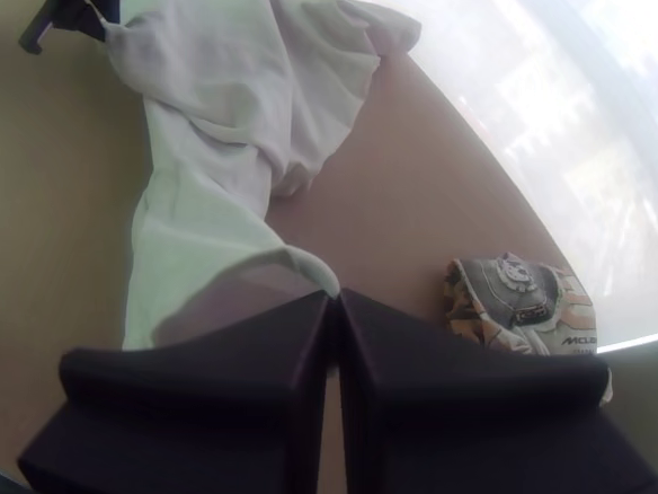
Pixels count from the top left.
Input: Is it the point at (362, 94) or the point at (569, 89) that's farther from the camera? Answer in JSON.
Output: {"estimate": "point at (569, 89)"}
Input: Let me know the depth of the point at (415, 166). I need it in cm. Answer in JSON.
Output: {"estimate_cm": 47.9}
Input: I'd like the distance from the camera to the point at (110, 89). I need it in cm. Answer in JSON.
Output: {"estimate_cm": 34.8}
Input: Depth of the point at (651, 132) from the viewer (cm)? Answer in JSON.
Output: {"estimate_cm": 48.4}
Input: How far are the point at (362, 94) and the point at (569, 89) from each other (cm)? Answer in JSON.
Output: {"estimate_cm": 41.9}
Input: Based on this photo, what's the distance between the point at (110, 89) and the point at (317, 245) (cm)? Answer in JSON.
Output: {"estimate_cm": 28.3}
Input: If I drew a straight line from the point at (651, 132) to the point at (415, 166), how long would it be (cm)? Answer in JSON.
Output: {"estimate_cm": 46.7}
